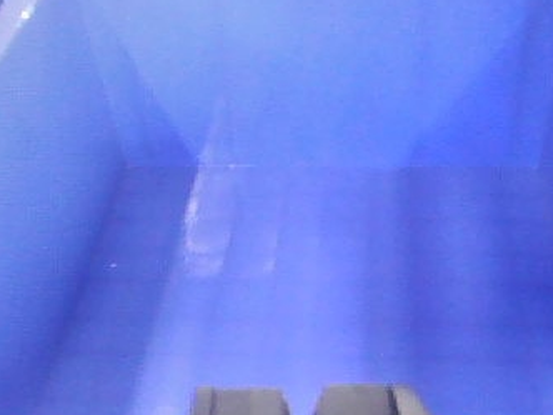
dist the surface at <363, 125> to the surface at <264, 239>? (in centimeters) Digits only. 11.0
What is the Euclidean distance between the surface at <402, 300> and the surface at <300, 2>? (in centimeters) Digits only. 20.0
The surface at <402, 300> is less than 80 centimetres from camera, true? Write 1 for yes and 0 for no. 1
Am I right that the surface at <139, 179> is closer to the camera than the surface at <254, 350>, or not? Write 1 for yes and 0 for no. 0
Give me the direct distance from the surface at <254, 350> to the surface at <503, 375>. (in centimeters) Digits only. 14.2
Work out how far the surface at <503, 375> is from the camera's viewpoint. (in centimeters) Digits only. 45.4
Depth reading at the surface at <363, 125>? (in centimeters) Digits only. 58.2
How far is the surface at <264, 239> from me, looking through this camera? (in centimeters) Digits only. 55.2
